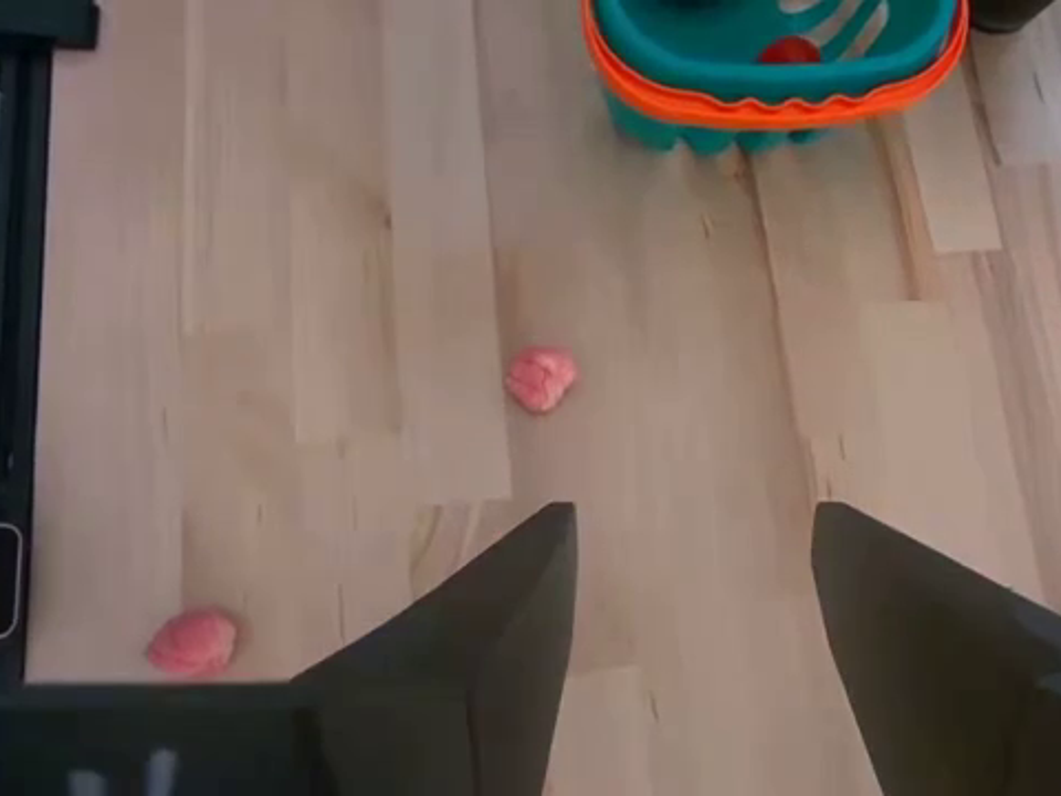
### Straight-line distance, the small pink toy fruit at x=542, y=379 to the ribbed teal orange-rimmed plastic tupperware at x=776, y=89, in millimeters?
157 millimeters

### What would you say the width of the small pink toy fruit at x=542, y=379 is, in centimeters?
2.9 centimeters

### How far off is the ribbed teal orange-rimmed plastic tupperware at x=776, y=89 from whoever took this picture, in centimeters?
29.2 centimeters

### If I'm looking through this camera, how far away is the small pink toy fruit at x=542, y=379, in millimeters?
323 millimeters

